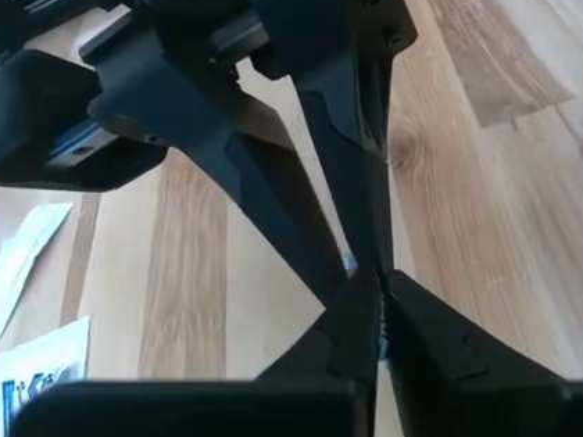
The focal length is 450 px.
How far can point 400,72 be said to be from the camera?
22.8 centimetres

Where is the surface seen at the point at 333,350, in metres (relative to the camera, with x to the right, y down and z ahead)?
(0.006, 0.019, 0.067)

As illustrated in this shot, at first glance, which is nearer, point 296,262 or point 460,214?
point 296,262

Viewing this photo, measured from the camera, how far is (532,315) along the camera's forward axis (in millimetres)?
148

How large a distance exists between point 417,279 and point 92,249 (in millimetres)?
184

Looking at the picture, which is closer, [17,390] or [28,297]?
[17,390]

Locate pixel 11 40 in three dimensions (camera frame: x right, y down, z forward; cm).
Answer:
(-26.3, -16.8, 44.8)

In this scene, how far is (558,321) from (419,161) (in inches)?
3.43

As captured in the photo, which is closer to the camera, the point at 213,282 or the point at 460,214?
the point at 460,214

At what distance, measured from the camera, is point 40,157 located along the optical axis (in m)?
0.149

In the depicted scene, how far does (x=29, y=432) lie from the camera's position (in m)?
0.039

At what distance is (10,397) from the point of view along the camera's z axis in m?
0.228

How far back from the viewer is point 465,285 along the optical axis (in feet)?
0.534

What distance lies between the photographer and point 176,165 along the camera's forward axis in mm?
268

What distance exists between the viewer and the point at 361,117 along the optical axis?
120mm

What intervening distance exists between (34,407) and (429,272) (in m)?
0.153

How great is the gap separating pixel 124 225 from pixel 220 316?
94 millimetres

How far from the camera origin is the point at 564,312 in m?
0.144

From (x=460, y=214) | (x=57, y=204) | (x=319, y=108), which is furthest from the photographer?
(x=57, y=204)

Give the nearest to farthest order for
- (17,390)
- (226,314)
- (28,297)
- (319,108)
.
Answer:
(319,108)
(226,314)
(17,390)
(28,297)

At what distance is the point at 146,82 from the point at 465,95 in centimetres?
14.7

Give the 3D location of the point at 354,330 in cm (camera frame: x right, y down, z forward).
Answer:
(1.0, 1.8, 7.3)

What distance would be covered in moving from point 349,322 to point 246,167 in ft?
0.193
